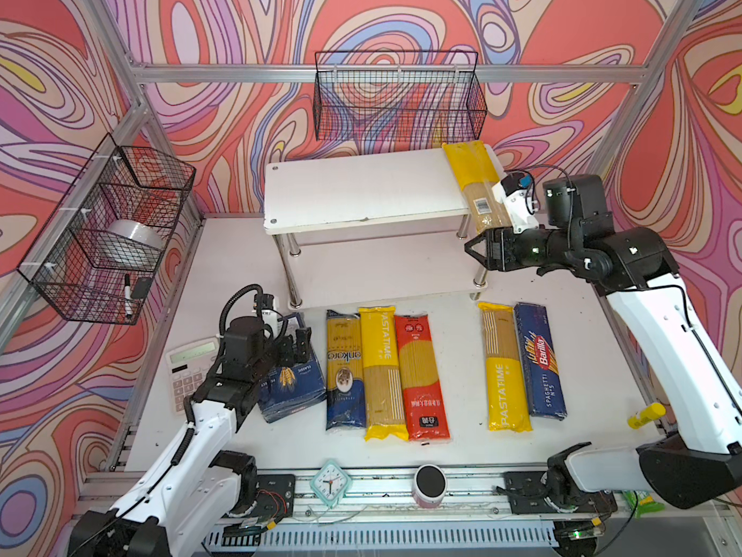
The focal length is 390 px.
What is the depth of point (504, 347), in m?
0.928
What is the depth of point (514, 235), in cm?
59.9
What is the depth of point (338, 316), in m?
0.980
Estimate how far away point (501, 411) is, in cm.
83.6
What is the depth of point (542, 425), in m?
0.836
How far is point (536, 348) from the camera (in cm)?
91.1
